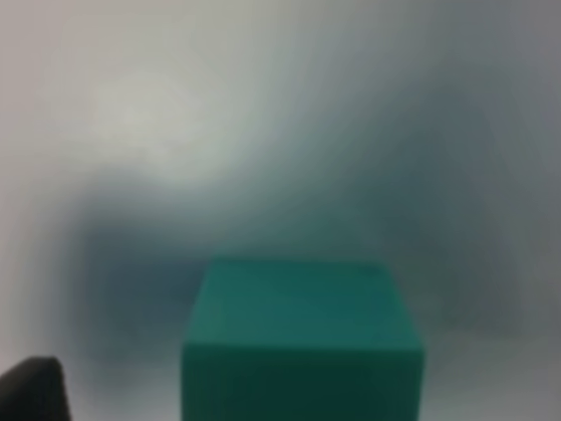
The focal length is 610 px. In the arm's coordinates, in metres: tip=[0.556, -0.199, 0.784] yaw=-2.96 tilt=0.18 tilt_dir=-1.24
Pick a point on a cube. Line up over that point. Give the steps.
Cube: pixel (301, 356)
Spot straight below the gripper: (305, 377)
Offset right in the picture ≈ -0.001 m
Offset up in the picture ≈ 0.009 m
Picture right, in the arm's axes = (cos(yaw), sin(yaw)) = (cos(-2.96), sin(-2.96)) = (-0.984, -0.181)
Picture up, in the arm's axes = (-sin(yaw), cos(yaw)) = (0.181, -0.984)
Move = offset right × picture right + offset up × picture up = -0.001 × (-0.984, -0.181) + 0.009 × (0.181, -0.984) = (0.003, -0.009) m
Target = tip + move = (0.556, -0.199) + (0.003, -0.009) = (0.559, -0.208) m
Length of the move = √(0.003² + (-0.009)²) = 0.009 m
Lined up to begin with (within 0.02 m)? 0.009 < 0.02, so yes
